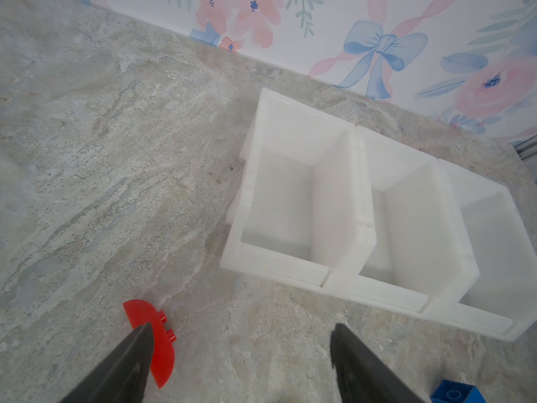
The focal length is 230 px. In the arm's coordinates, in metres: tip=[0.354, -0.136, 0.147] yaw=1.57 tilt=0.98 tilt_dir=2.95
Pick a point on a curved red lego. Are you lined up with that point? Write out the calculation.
Curved red lego: pixel (161, 335)
Spot straight below the gripper: (200, 336)
Gap right in the image ≈ -0.034 m
Gap up in the image ≈ 0.001 m
Image right, in the arm's axes = (cos(yaw), sin(yaw)) = (cos(1.57), sin(1.57)) = (0.001, 1.000)
Image up, in the arm's axes = (-sin(yaw), cos(yaw)) = (-1.000, 0.001)
Move = gap right * image right + gap up * image up = -0.034 * (0.001, 1.000) + 0.001 * (-1.000, 0.001) = (-0.001, -0.034) m
Target = tip + move = (0.354, -0.136) + (-0.001, -0.034) = (0.353, -0.170) m
Length of the move = sqrt((-0.001)^2 + (-0.034)^2) = 0.034 m
Lined up (within 0.02 m)? 0.034 >= 0.02, so no
